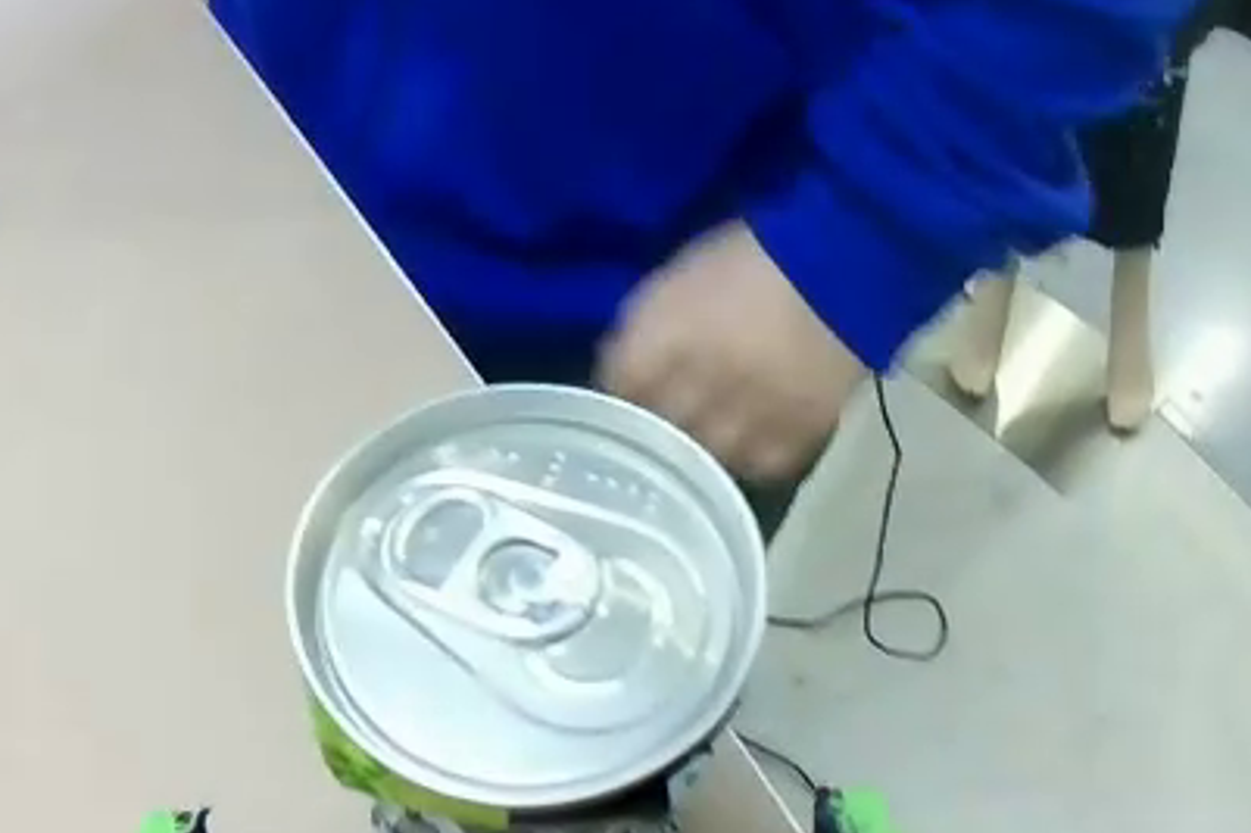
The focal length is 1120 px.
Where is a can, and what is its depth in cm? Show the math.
Location: (528, 572)
Edges: (289, 601), (705, 743)
Size in the image = sqrt((705 - 289)^2 + (743 - 601)^2) = 440 px
Real size ≈ 4.6 cm
Depth = focal length * real size / size in the image = 1120 * 4.6 / 440 = 11.7 cm
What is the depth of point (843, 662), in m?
1.19
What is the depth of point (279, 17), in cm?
43.4
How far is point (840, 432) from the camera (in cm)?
139.2
